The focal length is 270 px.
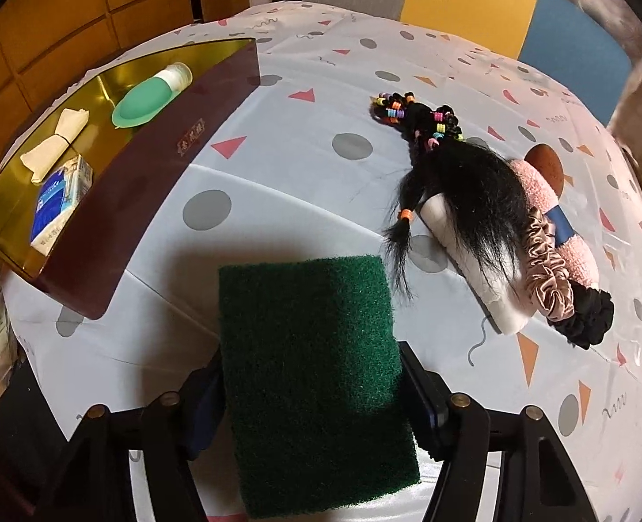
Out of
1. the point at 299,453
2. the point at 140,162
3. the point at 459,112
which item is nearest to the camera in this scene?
the point at 299,453

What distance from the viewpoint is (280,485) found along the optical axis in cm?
6.8

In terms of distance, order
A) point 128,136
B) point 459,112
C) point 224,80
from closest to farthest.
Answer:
point 224,80 → point 128,136 → point 459,112

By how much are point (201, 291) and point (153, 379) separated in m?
0.053

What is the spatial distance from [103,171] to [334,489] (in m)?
0.171

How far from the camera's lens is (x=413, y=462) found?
0.078m

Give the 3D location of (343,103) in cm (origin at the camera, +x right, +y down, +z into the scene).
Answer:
(2.2, -14.6, 22.2)

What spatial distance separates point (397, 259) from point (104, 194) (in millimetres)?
163

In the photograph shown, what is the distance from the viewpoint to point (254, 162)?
0.579 ft

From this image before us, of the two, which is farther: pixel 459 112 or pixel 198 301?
pixel 459 112

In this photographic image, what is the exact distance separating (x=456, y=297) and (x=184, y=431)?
5.76 inches

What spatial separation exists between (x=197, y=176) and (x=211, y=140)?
4.2cm

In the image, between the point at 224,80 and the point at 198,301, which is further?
the point at 224,80

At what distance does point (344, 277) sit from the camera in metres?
0.109

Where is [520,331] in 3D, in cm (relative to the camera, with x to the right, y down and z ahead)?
(12.9, 4.4, 13.6)

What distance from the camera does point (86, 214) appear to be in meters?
0.093

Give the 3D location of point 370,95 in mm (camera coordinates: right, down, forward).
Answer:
(51, -167, 235)

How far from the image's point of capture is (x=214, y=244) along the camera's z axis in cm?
14.4

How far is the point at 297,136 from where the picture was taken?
0.194m

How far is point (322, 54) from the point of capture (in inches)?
11.56

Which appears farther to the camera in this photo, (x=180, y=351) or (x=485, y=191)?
(x=485, y=191)

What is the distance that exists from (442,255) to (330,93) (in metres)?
0.189

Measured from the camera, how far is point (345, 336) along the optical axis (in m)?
0.096
